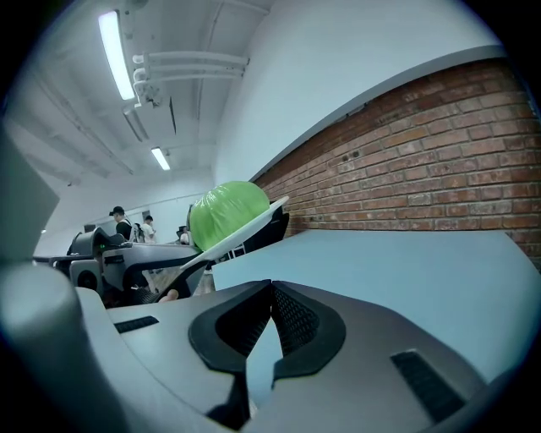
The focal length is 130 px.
### The point located at x=226, y=212 or pixel x=359, y=212: which one is nearer the camera?
The point located at x=226, y=212

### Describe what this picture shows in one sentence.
A fisheye view from a gripper shows its dark jaws over a light blue tabletop, with a round green object next to a flat white one, a brick wall on the right, and people in the background of a white room.

### Which object has the greater depth, pixel x=330, y=273 or pixel x=292, y=240?
Pixel x=292, y=240

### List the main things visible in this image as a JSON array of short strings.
["gripper jaws", "light blue tabletop", "brick wall", "white wall", "round green object", "flat white object", "people in the background", "ceiling lights", "ceiling pipes"]

### Of the two, pixel x=297, y=329 and pixel x=237, y=135, which is closest to the camera?
Pixel x=297, y=329

